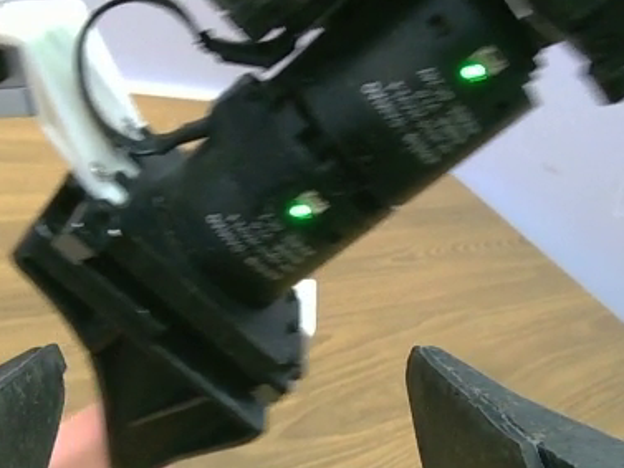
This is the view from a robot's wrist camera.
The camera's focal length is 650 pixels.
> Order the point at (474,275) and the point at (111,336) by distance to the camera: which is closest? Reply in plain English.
The point at (111,336) sits closer.
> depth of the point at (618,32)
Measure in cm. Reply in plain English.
15.0 cm from the camera.
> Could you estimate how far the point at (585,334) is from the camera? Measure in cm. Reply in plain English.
69.8 cm or so.
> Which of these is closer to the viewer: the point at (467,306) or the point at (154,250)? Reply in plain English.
Pretty sure it's the point at (154,250).
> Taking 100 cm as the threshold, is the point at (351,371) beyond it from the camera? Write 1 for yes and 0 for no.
0
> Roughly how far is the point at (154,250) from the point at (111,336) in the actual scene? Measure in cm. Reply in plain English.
Somewhere around 4.0 cm.
